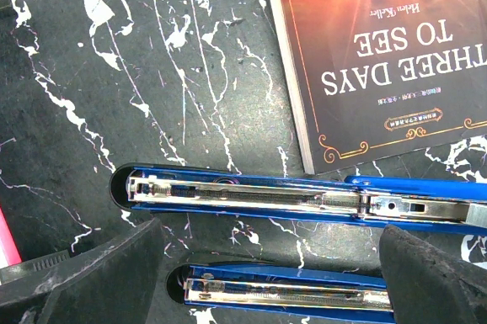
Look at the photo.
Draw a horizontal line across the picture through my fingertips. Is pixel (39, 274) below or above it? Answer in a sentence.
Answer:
Pixel (39, 274) appears below the fingertips in the picture.
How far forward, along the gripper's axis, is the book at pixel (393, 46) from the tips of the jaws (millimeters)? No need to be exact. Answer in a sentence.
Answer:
Ignoring sideways offset, the book at pixel (393, 46) is ahead of the fingertips along the tool axis by 124 mm.
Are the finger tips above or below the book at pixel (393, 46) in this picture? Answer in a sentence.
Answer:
In the picture, the finger tips are below the book at pixel (393, 46).
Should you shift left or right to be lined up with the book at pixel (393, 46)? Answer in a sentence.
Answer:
The book at pixel (393, 46) is positioned to the gripper's right.
